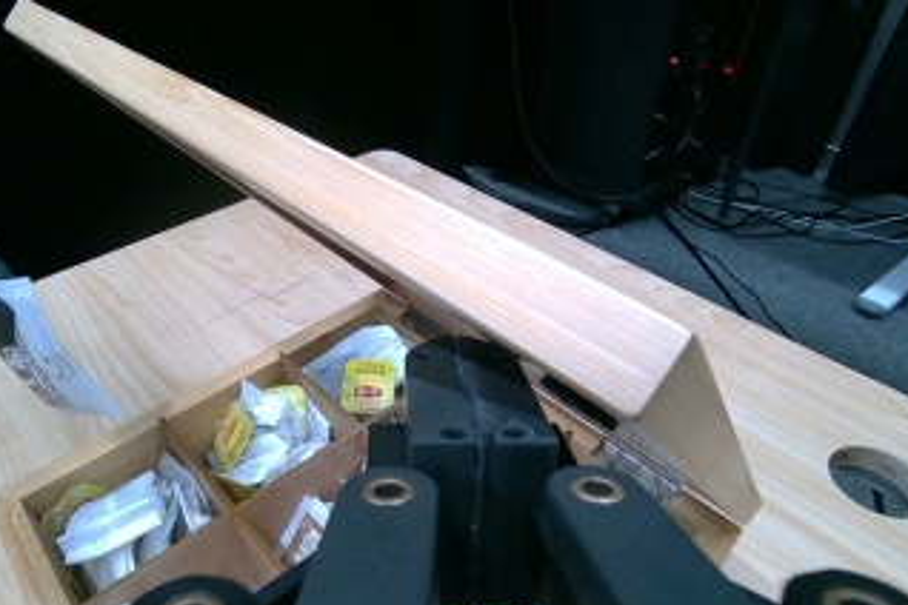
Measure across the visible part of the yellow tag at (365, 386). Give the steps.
Actual size ≈ 2.6 cm
Opposite edges: (344, 386), (392, 386)
Size in the image = 392 - 344 = 48 px
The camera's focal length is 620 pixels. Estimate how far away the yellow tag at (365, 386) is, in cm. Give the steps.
Depth = focal length · actual size / size in the image = 620 · 2.6 / 48 = 33.6 cm
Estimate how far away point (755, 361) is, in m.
0.429
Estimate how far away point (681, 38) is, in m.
1.595
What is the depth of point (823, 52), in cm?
174.6
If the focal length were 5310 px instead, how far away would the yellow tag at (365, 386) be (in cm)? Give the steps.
Depth = focal length · actual size / size in the image = 5310 · 2.6 / 48 = 287.6 cm
